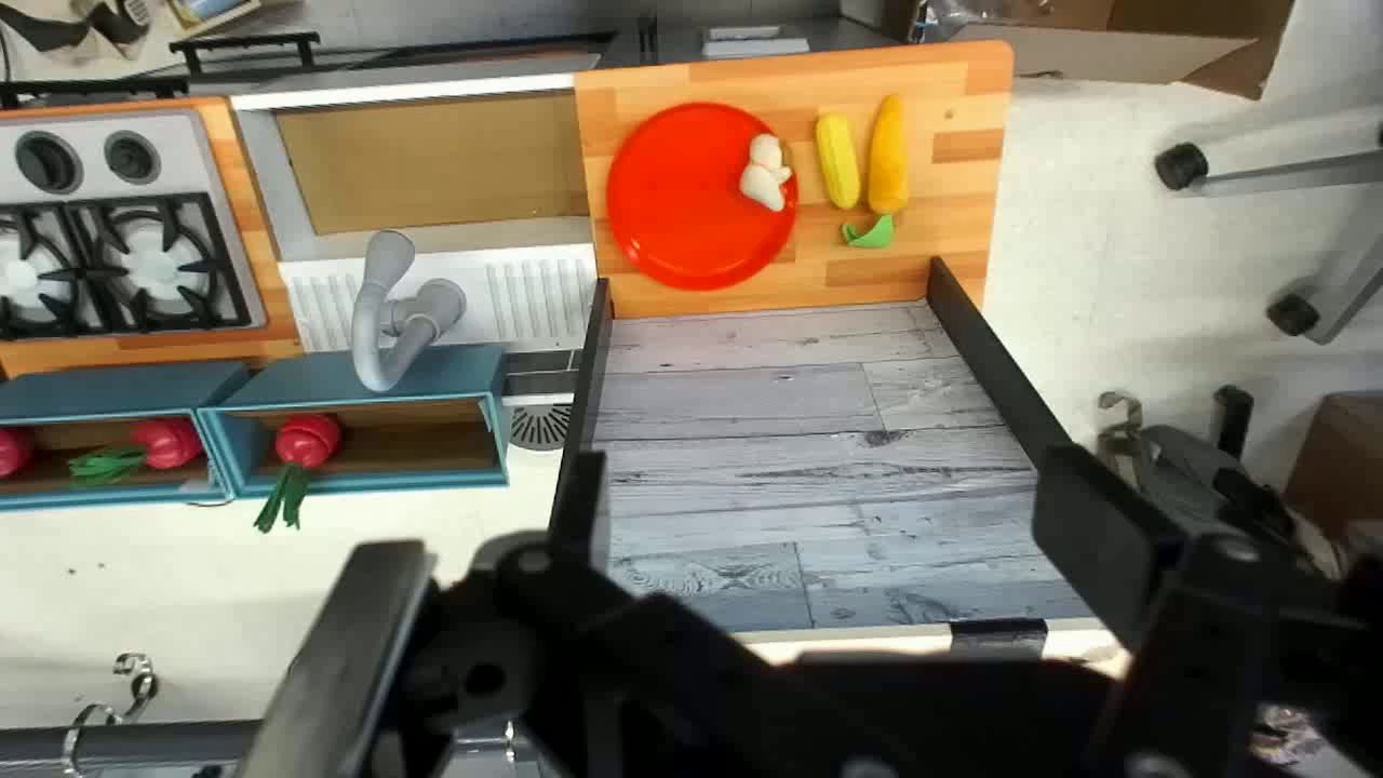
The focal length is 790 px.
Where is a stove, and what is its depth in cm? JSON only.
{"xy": [122, 252], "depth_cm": 79.3}
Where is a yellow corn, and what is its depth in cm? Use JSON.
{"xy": [886, 144], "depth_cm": 70.7}
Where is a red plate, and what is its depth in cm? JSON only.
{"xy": [698, 236], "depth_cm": 76.0}
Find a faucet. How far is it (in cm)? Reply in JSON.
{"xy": [415, 317], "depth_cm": 72.7}
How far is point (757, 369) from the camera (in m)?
0.702
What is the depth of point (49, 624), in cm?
169.8
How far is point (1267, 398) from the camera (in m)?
1.452
